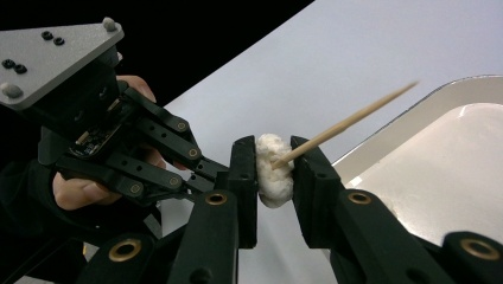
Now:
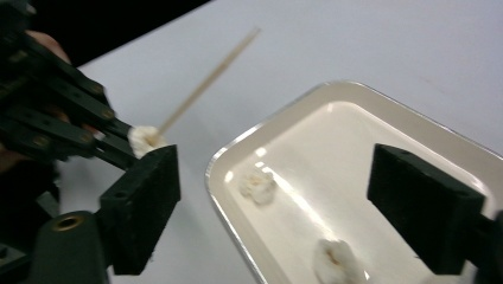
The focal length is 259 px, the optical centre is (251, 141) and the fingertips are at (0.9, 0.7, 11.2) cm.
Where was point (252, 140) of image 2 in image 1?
[356, 161]
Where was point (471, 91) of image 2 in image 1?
out of view
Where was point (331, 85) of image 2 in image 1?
[460, 83]
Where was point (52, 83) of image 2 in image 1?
[142, 125]
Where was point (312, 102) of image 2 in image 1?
[434, 107]
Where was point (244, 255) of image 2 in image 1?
out of view
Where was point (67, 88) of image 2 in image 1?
[154, 128]
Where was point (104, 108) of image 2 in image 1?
[190, 146]
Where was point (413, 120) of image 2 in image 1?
out of view
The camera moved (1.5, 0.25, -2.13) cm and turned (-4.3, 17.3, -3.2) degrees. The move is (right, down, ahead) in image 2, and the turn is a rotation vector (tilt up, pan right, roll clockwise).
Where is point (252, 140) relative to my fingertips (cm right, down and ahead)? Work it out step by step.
Match in image 1: (356, 161)
Lens distortion: small
Without the rotation = (356, 161) rotated by (4.3, -17.3, 3.2) degrees = (272, 144)
Parallax in x = 272 − 252 = 20 px
Pixels from centre = 272 − 251 = 21 px
Depth = (focal length × move right − pixels from centre × move ahead) / parallax = (259 × 1.5 − 21 × (-2.13)) / 20 = (388.5 − (-44.73)) / 20 = 433.23 / 20 = 21.7 cm
Right of the camera = (x − centre x) × depth / focal length = (252 − 251) × 21.7 / 259 = 0.1 cm
Down from the camera = (y − centre y) × depth / focal length = (140 − 141) × 21.7 / 259 = -0.1 cm
Offset = (right, down, depth) − fingertips = (0.1, -0.1, 21.7) − (0.9, 0.7, 11.2) = (-0.8, -0.8, 10.5) cm
Would closing now pinch that exact spot? no
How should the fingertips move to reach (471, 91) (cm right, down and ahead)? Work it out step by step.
Match in image 1: out of view, so can't triangulate
Depth ≈ 20.0 cm
Right of the camera ≈ 17.2 cm
Down from the camera ≈ -3.9 cm
Offset = (right, down, depth) − fingertips = (17.2, -3.9, 20.0) − (0.9, 0.7, 11.2) = (16.3, -4.6, 8.8) cm
Would closing now pinch that exact spot? no
